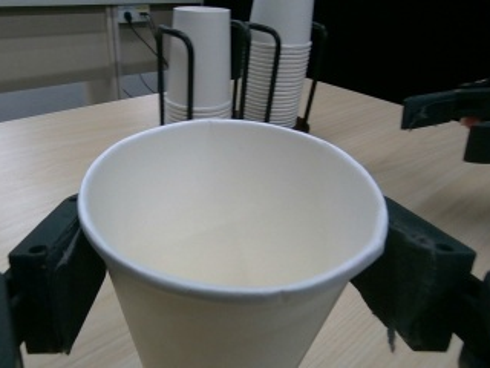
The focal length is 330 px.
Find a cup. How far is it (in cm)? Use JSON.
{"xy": [231, 210], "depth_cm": 10.5}
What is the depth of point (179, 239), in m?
0.107
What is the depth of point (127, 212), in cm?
9.2
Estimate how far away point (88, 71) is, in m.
1.639
